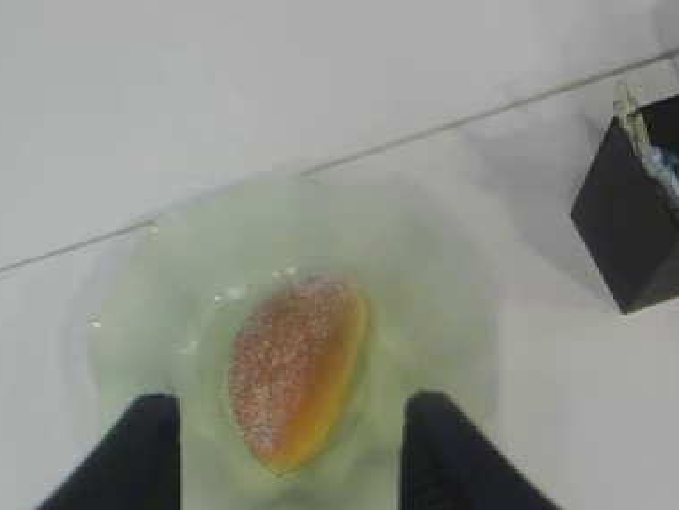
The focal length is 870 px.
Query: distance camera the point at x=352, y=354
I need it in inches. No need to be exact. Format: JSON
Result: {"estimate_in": 19}
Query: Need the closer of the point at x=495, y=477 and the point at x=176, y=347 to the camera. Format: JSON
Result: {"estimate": "point at x=495, y=477"}
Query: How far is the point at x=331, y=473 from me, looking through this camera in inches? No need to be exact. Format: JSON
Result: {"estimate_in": 20}
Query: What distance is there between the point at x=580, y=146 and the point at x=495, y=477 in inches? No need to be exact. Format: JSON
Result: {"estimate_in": 20}
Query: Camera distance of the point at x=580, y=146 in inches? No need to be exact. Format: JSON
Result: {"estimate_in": 23}
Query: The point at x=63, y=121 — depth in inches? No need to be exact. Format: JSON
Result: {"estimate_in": 23}
